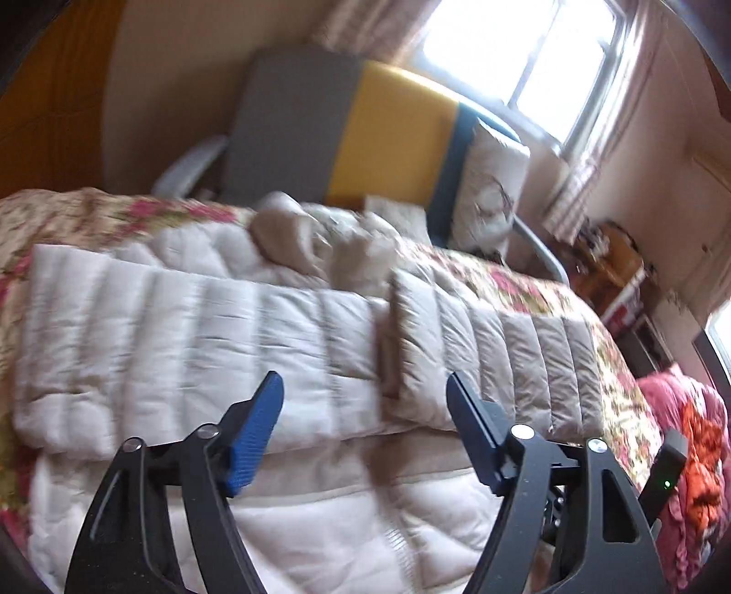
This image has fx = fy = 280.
- what depth is point [568, 351] at
Use centimetres.
- 28.3 centimeters
- Point [348, 149] vs point [600, 282], which is nearer the lens?
- point [348, 149]
- Which one is deeper in the image, point [328, 263] or point [142, 291]?
- point [328, 263]
- What's the range from the camera to point [505, 169]? Use centimetres.
- 89.1 centimeters
- Guess how far point [523, 191] is from the lens. Use centimetres.
- 140.0 centimeters
